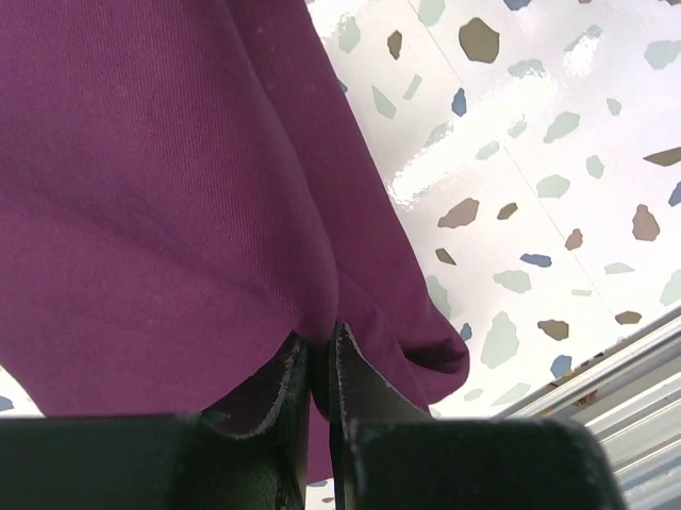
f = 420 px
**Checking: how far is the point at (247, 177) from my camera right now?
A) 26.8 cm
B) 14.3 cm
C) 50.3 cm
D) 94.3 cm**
B) 14.3 cm

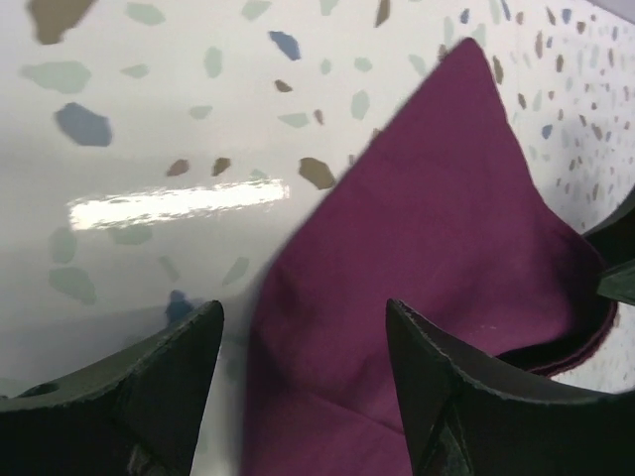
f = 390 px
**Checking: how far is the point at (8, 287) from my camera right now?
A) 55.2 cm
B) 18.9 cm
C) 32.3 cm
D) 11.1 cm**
D) 11.1 cm

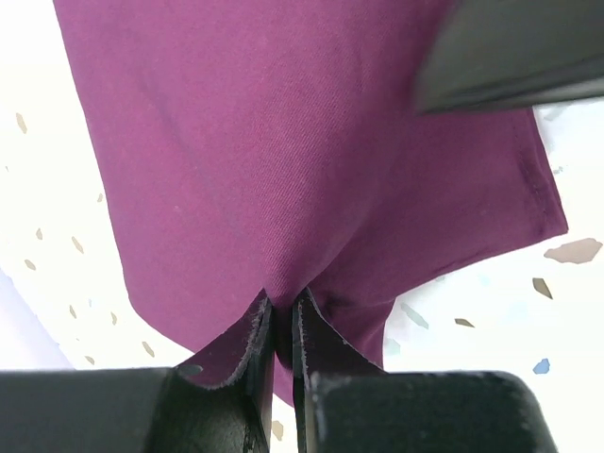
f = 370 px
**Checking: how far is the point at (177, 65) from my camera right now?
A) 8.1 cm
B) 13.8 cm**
B) 13.8 cm

